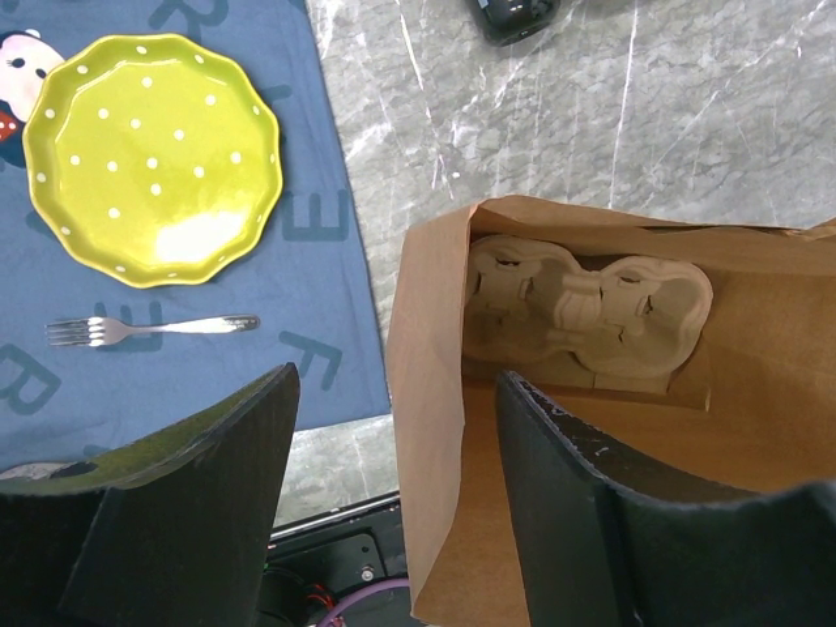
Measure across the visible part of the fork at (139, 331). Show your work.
Real span ≈ 17.0 cm
Endpoints: (46, 332), (252, 330)
Span in the image = √((252 - 46)² + (332 - 330)²) = 206 px
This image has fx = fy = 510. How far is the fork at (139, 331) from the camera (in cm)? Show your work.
Depth = focal length × real span / span in the image = 510 × 17.0 / 206 = 42.1 cm
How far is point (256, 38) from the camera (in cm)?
41.3
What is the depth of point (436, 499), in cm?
16.0
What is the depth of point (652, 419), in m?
0.370
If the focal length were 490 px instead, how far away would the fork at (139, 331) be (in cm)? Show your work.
Depth = focal length × real span / span in the image = 490 × 17.0 / 206 = 40.4 cm
